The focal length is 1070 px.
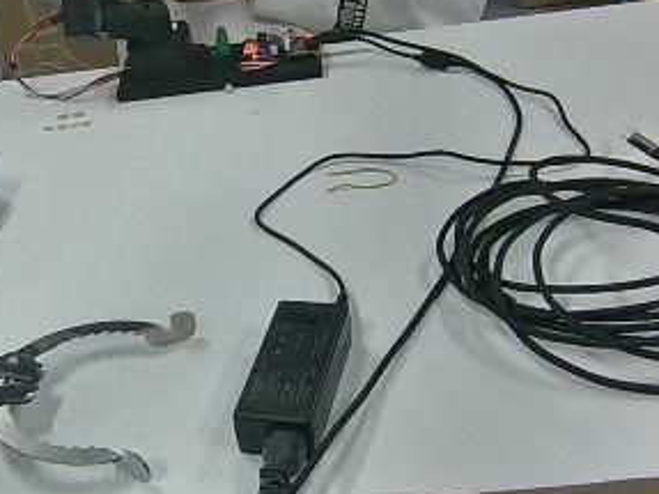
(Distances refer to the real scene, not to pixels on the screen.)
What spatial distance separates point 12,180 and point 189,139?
15.5cm

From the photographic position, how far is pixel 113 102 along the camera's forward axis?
100.2cm

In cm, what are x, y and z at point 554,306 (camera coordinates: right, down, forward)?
(13.5, 3.6, 65.9)

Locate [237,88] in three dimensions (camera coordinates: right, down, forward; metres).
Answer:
(-0.086, -0.148, 0.996)

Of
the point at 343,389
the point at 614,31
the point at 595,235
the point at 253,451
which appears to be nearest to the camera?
the point at 253,451

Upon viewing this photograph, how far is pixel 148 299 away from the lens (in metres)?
0.724

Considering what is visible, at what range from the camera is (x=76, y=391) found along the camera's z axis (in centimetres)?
65.0

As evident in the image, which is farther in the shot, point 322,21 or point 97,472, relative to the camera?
point 322,21

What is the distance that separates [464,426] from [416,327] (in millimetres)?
91

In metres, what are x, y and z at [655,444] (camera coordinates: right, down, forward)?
(0.170, 0.103, 0.574)

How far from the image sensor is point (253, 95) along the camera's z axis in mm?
978

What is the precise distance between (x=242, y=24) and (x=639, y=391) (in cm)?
75.4

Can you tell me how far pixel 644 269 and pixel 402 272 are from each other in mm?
152

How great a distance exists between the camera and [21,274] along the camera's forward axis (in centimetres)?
76.7

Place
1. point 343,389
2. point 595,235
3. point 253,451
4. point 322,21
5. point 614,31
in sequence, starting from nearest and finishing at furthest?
point 253,451, point 343,389, point 595,235, point 614,31, point 322,21

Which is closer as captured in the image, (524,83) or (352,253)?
(352,253)

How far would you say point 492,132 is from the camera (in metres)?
0.875

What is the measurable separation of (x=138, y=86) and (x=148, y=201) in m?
0.203

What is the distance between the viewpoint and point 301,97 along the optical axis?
38.03 inches

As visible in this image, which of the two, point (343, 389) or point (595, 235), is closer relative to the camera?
point (343, 389)

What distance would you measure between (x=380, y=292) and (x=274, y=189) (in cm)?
16.6

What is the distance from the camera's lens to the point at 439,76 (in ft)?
3.171

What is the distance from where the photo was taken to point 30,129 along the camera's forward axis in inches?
38.16
